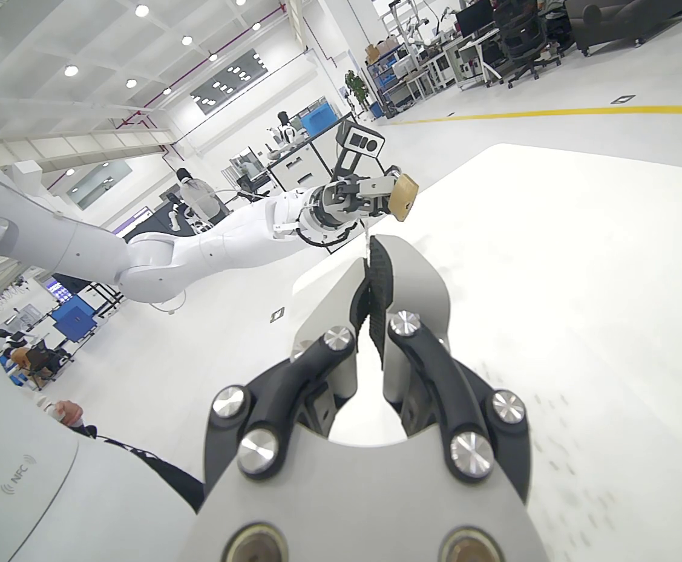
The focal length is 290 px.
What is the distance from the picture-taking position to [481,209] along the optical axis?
0.467m

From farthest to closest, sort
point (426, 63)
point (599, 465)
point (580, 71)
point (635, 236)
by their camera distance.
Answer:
point (426, 63) → point (580, 71) → point (635, 236) → point (599, 465)

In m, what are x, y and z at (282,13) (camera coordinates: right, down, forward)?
(-1.203, -5.461, 5.275)

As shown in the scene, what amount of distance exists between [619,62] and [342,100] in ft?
16.207

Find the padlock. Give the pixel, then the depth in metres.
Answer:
(403,192), 0.332 metres

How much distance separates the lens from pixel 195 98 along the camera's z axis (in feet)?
18.739

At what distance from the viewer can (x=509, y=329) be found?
283 mm

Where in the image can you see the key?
(367, 239)

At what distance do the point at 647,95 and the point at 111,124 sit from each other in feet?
26.540

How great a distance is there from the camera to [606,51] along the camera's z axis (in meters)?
2.533

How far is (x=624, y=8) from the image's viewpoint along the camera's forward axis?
2.047 metres

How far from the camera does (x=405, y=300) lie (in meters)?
0.096

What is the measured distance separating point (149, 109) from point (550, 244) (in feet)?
24.990

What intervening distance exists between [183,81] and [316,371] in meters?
7.578

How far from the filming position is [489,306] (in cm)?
31.9

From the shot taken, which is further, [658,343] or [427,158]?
[427,158]

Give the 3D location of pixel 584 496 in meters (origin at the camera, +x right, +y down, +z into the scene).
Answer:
(0.150, 0.134, 0.169)

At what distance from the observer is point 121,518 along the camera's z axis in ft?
0.983

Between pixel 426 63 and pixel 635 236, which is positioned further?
pixel 426 63
